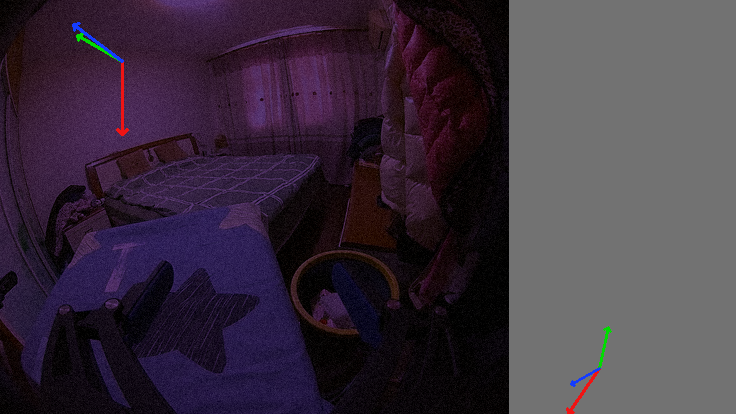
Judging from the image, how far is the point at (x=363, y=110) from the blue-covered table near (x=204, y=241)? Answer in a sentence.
That's roughly 296 centimetres.

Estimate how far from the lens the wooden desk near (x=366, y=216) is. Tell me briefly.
Close to 81 centimetres.

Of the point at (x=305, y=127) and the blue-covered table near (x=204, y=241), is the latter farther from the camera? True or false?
false

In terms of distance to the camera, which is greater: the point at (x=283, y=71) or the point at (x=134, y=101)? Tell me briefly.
Probably the point at (x=283, y=71).

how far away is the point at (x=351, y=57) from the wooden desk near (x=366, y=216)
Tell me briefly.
Somewhere around 269 centimetres.

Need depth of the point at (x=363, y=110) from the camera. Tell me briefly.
229 centimetres from the camera.

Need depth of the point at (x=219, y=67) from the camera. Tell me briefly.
Roughly 300 centimetres.

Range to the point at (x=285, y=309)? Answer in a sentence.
That's 27 centimetres.

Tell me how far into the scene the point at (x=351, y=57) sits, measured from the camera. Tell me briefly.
194 centimetres from the camera.

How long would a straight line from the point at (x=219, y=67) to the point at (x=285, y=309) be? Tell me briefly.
Somewhere around 401 centimetres.

